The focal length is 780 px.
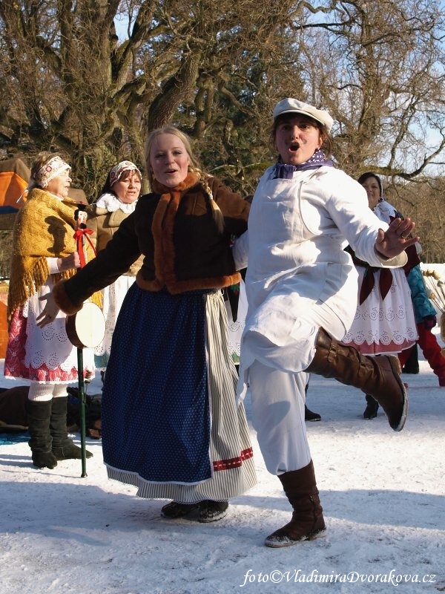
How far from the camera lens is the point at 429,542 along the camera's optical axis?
9.19ft

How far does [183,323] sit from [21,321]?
1.48 metres

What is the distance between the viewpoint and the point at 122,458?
3.24 meters

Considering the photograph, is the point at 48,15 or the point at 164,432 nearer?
the point at 164,432

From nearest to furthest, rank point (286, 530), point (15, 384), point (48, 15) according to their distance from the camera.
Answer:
point (286, 530), point (15, 384), point (48, 15)

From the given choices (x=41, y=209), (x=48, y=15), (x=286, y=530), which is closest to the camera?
(x=286, y=530)

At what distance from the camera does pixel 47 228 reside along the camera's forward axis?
4.25m

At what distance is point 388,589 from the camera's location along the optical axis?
2.40 metres

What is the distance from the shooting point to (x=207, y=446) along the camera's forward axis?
311cm

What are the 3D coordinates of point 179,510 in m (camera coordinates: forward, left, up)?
(3.26, 0.18, -0.89)

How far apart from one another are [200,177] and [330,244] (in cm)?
76

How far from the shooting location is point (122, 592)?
7.98 ft

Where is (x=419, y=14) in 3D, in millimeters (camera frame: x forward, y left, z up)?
(13898, -3490, 5002)

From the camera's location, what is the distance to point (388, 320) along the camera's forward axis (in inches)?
229

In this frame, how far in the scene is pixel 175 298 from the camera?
3248 mm

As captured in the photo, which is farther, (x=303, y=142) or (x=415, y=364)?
(x=415, y=364)

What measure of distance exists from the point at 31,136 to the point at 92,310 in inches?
378

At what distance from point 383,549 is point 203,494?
0.74m

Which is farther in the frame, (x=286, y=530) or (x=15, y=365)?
(x=15, y=365)

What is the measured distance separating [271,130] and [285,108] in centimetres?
19

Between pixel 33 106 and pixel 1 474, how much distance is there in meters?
9.28

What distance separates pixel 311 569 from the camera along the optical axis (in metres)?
2.59

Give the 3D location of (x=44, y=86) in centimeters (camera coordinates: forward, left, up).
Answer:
(1205, 273, 323)
